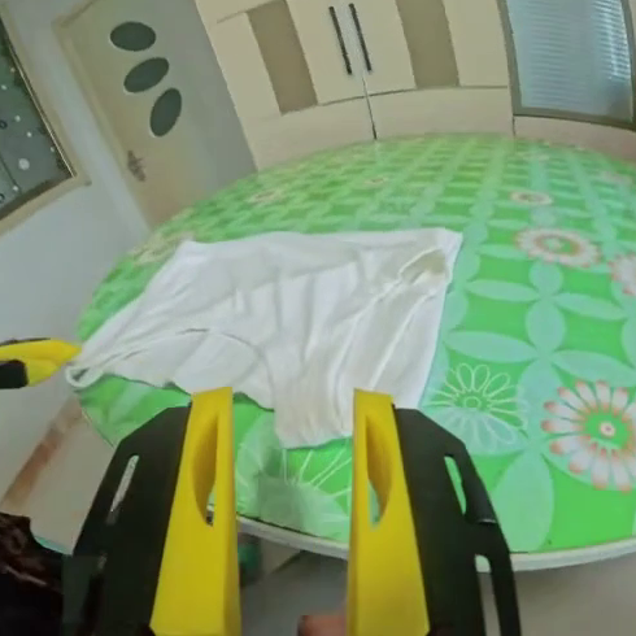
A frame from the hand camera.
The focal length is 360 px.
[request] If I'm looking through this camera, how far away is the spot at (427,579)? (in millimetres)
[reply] 57 mm.
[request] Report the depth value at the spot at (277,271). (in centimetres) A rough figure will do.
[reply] 39 cm.
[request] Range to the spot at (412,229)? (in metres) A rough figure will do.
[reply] 0.43 m.
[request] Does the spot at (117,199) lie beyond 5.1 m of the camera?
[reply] Nope.
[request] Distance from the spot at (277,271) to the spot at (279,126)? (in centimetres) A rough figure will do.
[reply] 109 cm.
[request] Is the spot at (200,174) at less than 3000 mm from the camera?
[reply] Yep.
